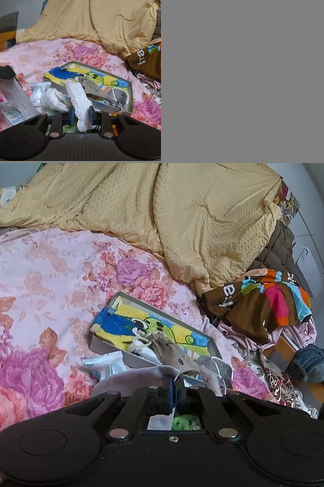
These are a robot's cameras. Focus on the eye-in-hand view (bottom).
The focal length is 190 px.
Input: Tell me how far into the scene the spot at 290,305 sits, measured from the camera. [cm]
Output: 64.6
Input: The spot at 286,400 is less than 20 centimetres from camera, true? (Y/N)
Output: N.
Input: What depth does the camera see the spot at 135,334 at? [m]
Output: 0.476
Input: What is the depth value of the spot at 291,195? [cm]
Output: 103.9
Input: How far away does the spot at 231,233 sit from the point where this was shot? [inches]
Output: 32.7
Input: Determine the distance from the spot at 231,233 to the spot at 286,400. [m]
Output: 0.807
